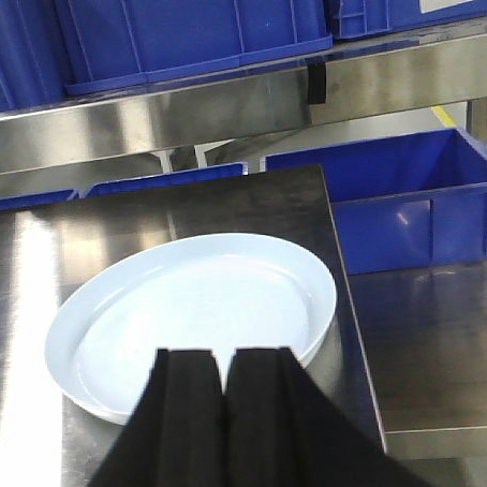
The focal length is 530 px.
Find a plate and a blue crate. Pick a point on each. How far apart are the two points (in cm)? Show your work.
Plate: at (220, 294), depth ≈ 37.5 cm
Blue crate: at (418, 198), depth ≈ 100.4 cm
Offset across the image ≈ 38.8 cm
Depth offset = 100.4 - 37.5 = 62.9 cm
Total distance = √(offset across the image² + depth offset²) = √(38.8² + 62.9²) = 73.9 cm
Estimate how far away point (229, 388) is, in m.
0.099
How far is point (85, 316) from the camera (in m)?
0.370
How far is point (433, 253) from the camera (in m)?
1.078
